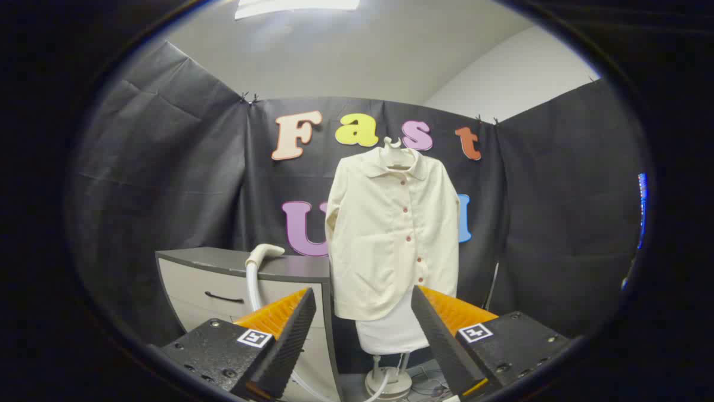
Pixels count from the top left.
The camera sees the point at column 401, row 172 at a depth of 0.626 metres.
From where the picture was taken, the grey cabinet near column 218, row 284 is about 0.347 metres away.
From the viewpoint of this photo, the point at column 364, row 209 is 0.585 metres away.
The photo places the white form near column 393, row 331 at a depth of 0.459 metres.
When the point at column 368, row 161 and the point at column 345, row 135 are compared by distance to the camera, the closer is the point at column 368, row 161.
